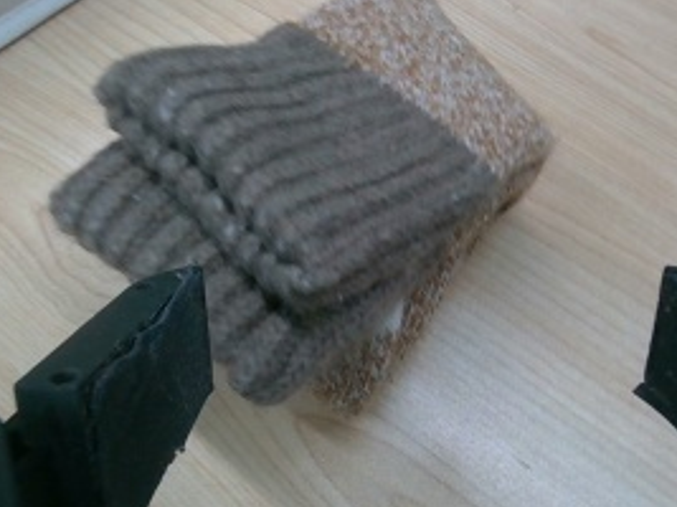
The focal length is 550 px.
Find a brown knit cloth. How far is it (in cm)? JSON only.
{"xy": [303, 176], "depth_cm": 12.8}
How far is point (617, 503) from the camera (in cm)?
17.4
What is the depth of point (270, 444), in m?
0.175
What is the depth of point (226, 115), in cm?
12.8
